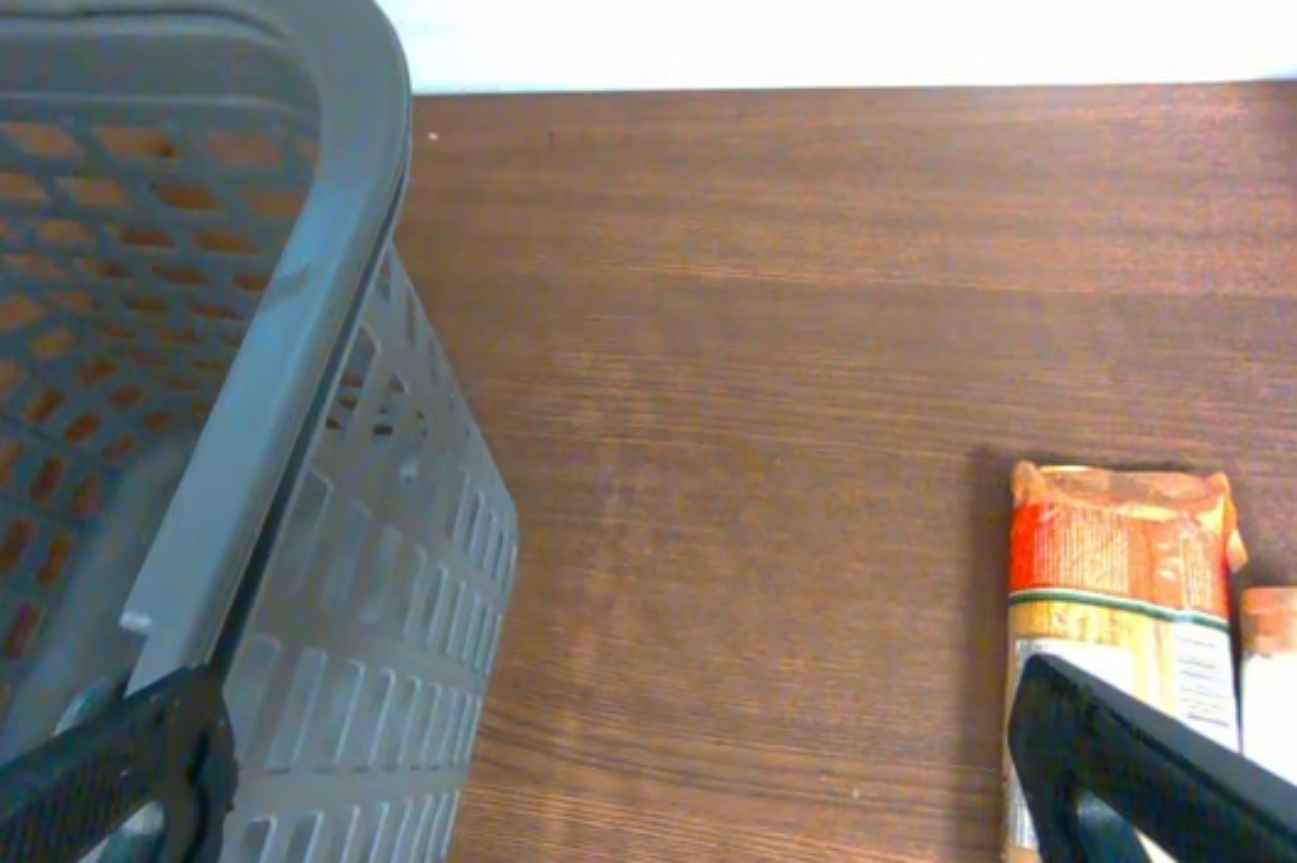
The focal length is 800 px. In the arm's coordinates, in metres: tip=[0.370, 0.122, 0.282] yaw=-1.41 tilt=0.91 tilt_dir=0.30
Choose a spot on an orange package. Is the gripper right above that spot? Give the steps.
Orange package: pixel (1126, 547)
Spot straight below the gripper: (735, 777)
Error right in the image ~ 0.173 m
Error up in the image ~ 0.087 m
Image right, in the arm's axes = (cos(yaw), sin(yaw)) = (cos(-1.41), sin(-1.41)) = (0.160, -0.987)
Image up, in the arm's axes = (-sin(yaw), cos(yaw)) = (0.987, 0.160)
Move = error right * image right + error up * image up = 0.173 * (0.160, -0.987) + 0.087 * (0.987, 0.160) = (0.114, -0.157) m
New position = tip + move = (0.370, 0.122) + (0.114, -0.157) = (0.484, -0.035) m
Length of the move = sqrt(0.114**2 + (-0.157)**2) = 0.194 m
Lined up (within 0.02 m)? 0.194 >= 0.02, so no
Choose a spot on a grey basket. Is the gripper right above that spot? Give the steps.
Grey basket: pixel (123, 143)
Spot straight below the gripper: (735, 777)
Error right in the image ~ -0.161 m
Error up in the image ~ 0.167 m
Image right, in the arm's axes = (cos(yaw), sin(yaw)) = (cos(-1.41), sin(-1.41)) = (0.160, -0.987)
Image up, in the arm's axes = (-sin(yaw), cos(yaw)) = (0.987, 0.160)
Move = error right * image right + error up * image up = -0.161 * (0.160, -0.987) + 0.167 * (0.987, 0.160) = (0.139, 0.186) m
New position = tip + move = (0.370, 0.122) + (0.139, 0.186) = (0.509, 0.308) m
Length of the move = sqrt(0.139**2 + 0.186**2) = 0.232 m
Lined up (within 0.02 m)? 0.232 >= 0.02, so no
